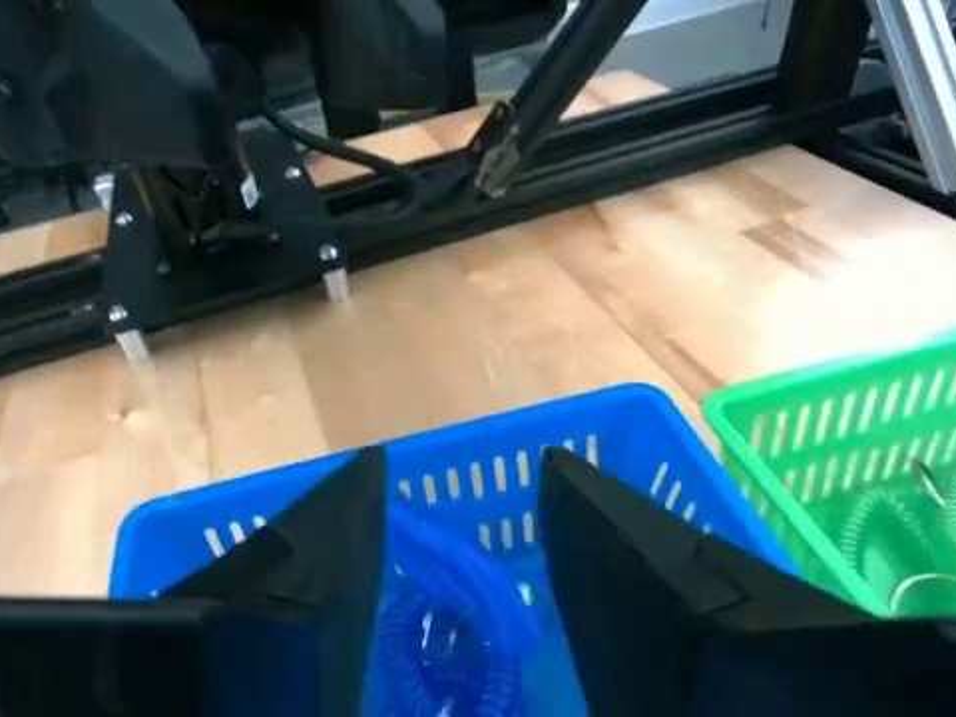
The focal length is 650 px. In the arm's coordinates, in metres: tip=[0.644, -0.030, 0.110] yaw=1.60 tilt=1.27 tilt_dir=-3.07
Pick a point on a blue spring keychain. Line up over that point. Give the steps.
Blue spring keychain: pixel (435, 610)
Where the gripper would land: (494, 703)
Offset right in the image ≈ -0.014 m
Offset up in the image ≈ 0.029 m
Image right, in the arm's axes = (cos(yaw), sin(yaw)) = (cos(1.60), sin(1.60)) = (-0.029, 1.000)
Image up, in the arm's axes = (-sin(yaw), cos(yaw)) = (-1.000, -0.029)
Move = offset right × image right + offset up × image up = -0.014 × (-0.029, 1.000) + 0.029 × (-1.000, -0.029) = (-0.029, -0.015) m
New position = tip + move = (0.644, -0.030) + (-0.029, -0.015) = (0.615, -0.045) m
Distance to move = √((-0.029)² + (-0.015)²) = 0.033 m
Lined up to begin with (within 0.02 m)? 0.033 ≥ 0.02, so no
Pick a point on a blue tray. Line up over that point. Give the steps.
Blue tray: pixel (188, 538)
Where the gripper would land: (494, 703)
Offset right in the image ≈ -0.078 m
Offset up in the image ≈ 0.036 m
Image right, in the arm's axes = (cos(yaw), sin(yaw)) = (cos(1.60), sin(1.60)) = (-0.029, 1.000)
Image up, in the arm's axes = (-sin(yaw), cos(yaw)) = (-1.000, -0.029)
Move = offset right × image right + offset up × image up = -0.078 × (-0.029, 1.000) + 0.036 × (-1.000, -0.029) = (-0.034, -0.079) m
New position = tip + move = (0.644, -0.030) + (-0.034, -0.079) = (0.610, -0.109) m
Distance to move = √((-0.034)² + (-0.079)²) = 0.086 m
Lined up to begin with (within 0.02 m)? 0.086 ≥ 0.02, so no
